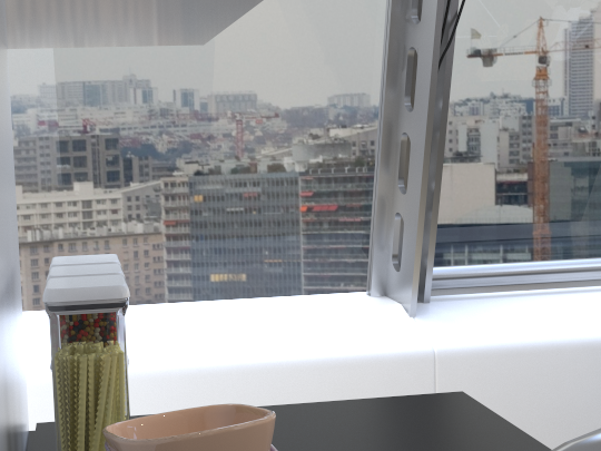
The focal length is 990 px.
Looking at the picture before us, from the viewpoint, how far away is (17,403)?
1.49 m

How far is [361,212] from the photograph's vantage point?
12.0 feet

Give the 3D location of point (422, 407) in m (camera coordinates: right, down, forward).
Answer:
(0.22, 0.33, 1.81)

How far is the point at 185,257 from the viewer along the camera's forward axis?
3.56 m

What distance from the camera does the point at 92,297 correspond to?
4.13 ft

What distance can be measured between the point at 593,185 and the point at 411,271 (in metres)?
0.86

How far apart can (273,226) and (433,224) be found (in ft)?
1.88

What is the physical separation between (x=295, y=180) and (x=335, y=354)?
0.67 m

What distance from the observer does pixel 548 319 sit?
11.6ft

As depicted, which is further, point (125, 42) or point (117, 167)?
point (117, 167)

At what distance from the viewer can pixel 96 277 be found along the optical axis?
4.40 ft

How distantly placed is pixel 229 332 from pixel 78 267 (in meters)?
1.91

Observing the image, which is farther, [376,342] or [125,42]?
[376,342]

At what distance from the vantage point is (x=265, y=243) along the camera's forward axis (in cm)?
361

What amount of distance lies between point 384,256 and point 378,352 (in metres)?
0.53

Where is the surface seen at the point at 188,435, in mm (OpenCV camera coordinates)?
(-116, 218, 1013)

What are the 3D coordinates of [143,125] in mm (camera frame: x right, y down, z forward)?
(-539, -343, 3350)

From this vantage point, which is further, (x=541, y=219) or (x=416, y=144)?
(x=541, y=219)

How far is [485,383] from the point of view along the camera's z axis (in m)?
3.35

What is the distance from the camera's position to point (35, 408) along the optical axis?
3028 millimetres

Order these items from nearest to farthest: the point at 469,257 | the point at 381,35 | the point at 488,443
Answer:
the point at 488,443 → the point at 381,35 → the point at 469,257

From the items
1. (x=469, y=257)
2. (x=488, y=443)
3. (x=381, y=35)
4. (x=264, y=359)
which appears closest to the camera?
(x=488, y=443)

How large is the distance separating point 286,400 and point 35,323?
0.91 m
